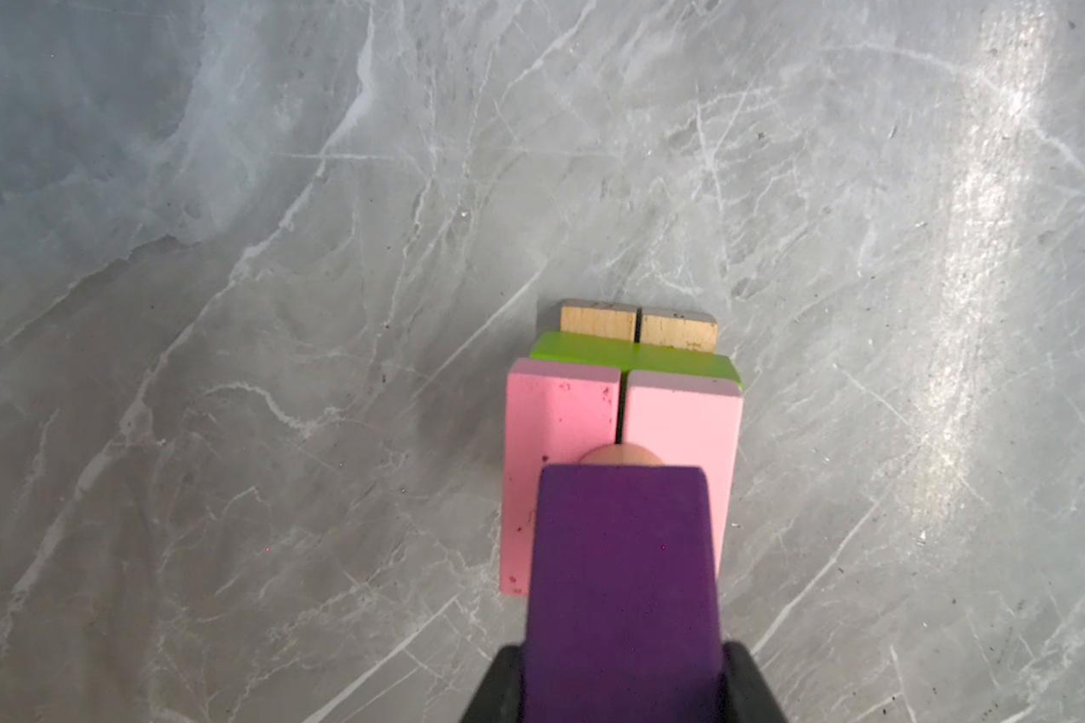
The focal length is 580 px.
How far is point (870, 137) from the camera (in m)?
0.186
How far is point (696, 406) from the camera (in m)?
0.146
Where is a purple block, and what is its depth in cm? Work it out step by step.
Location: (622, 646)
Edges: (527, 618), (718, 619)
Span in the image = √((718 − 527)² + (619 − 618)²) = 191 px
Physical span ≈ 2.9 cm
Distance from the camera = focal length × physical span ÷ span in the image = 580 × 2.9 ÷ 191 = 8.8 cm
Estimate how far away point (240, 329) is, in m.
0.208
